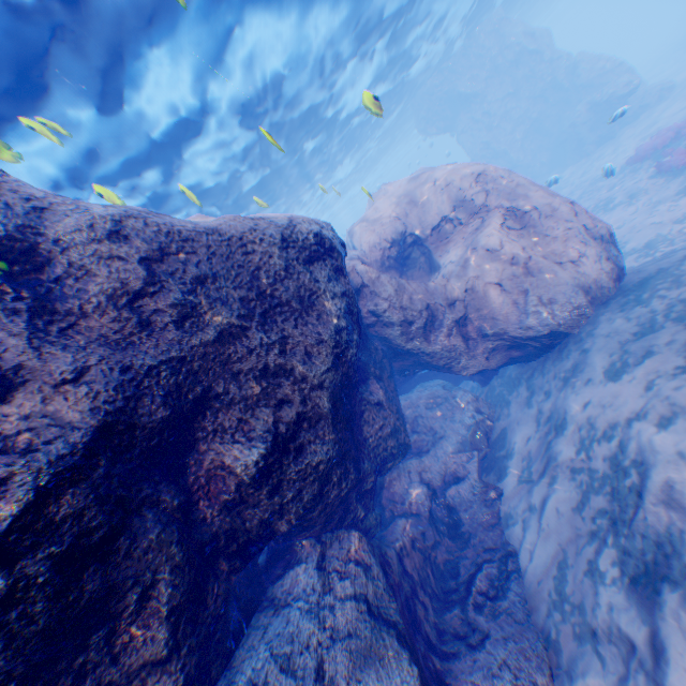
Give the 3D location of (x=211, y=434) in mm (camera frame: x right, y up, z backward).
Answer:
(-1473, -1028, -3848)

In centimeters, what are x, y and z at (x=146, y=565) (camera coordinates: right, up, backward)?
(-165, -187, -288)

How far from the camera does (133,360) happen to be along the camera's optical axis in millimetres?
3473

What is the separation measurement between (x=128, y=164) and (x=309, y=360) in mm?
10787

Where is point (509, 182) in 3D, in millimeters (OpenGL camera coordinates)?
(4324, 4157, -8898)

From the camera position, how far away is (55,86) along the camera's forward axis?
7391 millimetres

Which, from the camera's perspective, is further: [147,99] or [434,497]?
[147,99]

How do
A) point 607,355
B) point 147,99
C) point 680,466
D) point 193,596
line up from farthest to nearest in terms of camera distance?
point 147,99 → point 607,355 → point 680,466 → point 193,596

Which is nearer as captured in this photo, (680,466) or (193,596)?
(193,596)

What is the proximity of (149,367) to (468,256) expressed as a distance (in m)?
7.09

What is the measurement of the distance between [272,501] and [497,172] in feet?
31.3

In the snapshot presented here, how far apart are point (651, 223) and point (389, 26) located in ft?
47.9

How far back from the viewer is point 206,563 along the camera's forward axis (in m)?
3.47

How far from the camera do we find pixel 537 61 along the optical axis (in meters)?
25.9

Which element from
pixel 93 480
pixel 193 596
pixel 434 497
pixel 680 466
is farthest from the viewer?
pixel 434 497

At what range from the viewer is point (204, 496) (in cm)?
365

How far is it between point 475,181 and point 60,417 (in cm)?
976

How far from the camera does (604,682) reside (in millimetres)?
3559

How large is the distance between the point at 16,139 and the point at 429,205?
32.6 feet

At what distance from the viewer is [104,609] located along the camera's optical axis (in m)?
2.65

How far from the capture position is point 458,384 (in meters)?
11.8

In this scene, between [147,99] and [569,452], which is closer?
[569,452]

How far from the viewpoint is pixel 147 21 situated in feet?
25.3
